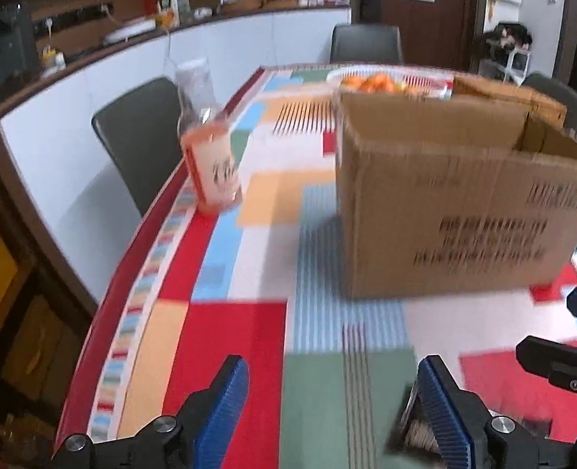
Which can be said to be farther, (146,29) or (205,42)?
(205,42)

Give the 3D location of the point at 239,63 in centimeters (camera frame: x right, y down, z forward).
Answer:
(-34.3, -110.1, 189.1)

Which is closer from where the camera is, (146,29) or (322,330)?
(322,330)

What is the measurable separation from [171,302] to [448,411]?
0.30 m

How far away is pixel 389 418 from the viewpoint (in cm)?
20.6

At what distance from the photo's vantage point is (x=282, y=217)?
40.4cm

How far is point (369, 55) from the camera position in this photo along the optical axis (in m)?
1.54

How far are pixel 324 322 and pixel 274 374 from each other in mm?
65

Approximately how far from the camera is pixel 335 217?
393 mm

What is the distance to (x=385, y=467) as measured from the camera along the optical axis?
178 mm

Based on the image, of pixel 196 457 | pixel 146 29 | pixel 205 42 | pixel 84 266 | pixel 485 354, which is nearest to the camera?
pixel 196 457

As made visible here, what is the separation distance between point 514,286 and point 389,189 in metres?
0.18

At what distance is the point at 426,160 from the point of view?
0.631ft

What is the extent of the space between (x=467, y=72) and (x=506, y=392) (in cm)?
256.8

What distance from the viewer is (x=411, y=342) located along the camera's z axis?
253 millimetres

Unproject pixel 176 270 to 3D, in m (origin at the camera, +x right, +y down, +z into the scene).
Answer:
(-0.127, 0.037, 0.353)

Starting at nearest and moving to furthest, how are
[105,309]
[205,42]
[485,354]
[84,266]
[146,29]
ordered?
1. [485,354]
2. [105,309]
3. [84,266]
4. [146,29]
5. [205,42]

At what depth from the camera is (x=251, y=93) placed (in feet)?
2.86

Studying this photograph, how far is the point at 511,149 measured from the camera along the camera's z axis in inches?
12.43

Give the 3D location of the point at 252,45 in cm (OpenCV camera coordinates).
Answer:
(-26.0, -119.1, 181.0)

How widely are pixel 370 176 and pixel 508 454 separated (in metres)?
0.18

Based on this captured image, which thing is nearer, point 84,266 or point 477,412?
point 477,412

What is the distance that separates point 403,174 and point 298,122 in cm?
49.1
